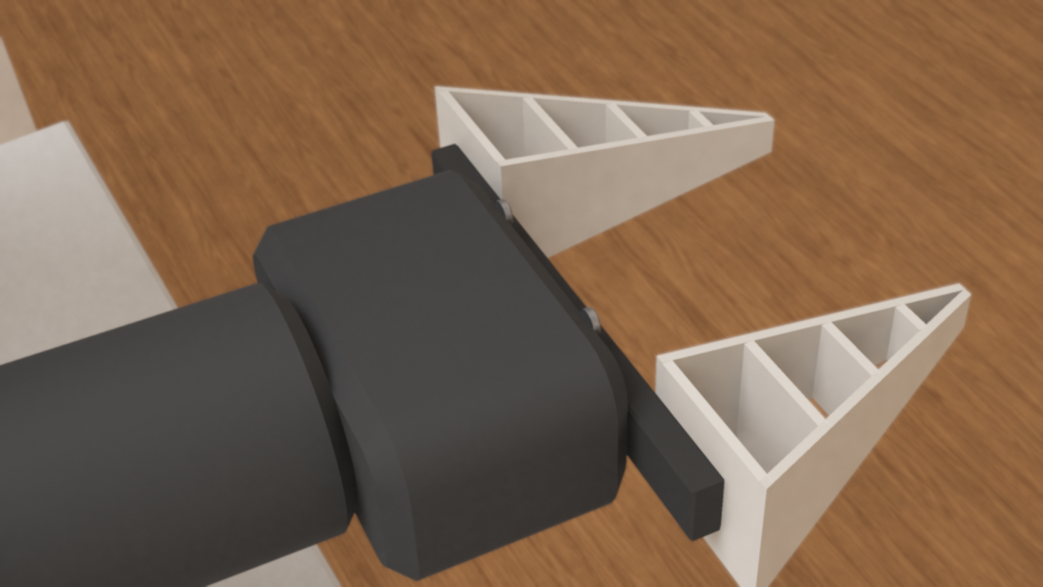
How much distance separates the camera from point column 454, row 192?
a: 57.0 centimeters
b: 25.9 centimeters
Answer: b: 25.9 centimeters
Camera-to-point column 723, row 17 range?
a: 309.6 centimeters
b: 710.1 centimeters
c: 204.5 centimeters
d: 468.9 centimeters
Answer: c: 204.5 centimeters
What's the distance between point column 901, row 7 and point column 419, row 417?
a: 321.5 centimeters
b: 195.9 centimeters
Answer: b: 195.9 centimeters
Point column 309, row 449 — depth?
a: 22.2 centimeters
b: 6.7 centimeters
c: 12.2 centimeters
Answer: a: 22.2 centimeters
